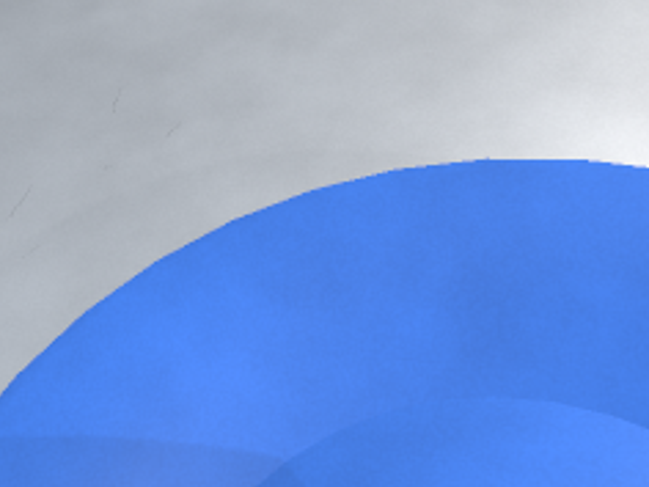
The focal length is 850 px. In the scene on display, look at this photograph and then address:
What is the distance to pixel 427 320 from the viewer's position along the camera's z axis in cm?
16.8

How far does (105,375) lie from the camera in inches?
6.31

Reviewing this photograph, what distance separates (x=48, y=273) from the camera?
0.670ft

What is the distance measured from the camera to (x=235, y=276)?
0.171m

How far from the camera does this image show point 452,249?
0.561 feet

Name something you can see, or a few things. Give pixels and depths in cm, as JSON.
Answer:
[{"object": "plate", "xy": [474, 463], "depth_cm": 15.5}]
